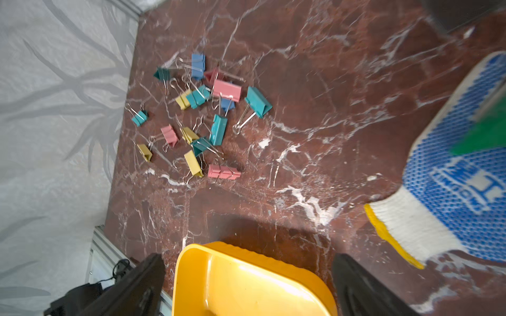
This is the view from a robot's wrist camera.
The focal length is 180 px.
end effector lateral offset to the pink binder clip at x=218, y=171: Left 5 cm.
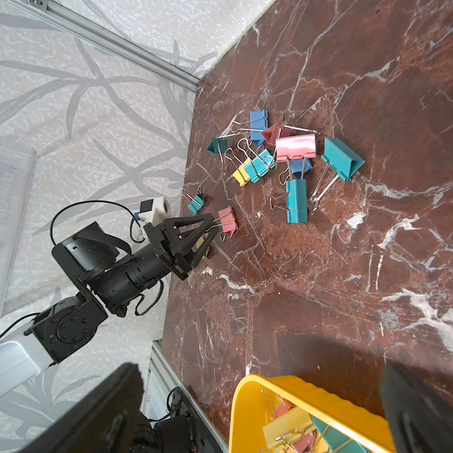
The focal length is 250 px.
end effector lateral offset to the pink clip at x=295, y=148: Right 4 cm.
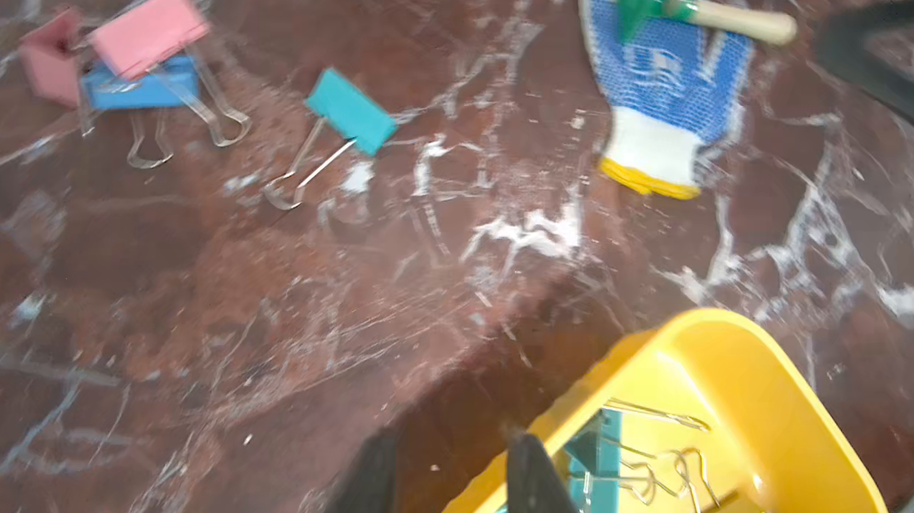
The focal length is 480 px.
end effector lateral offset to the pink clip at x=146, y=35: Left 16 cm.
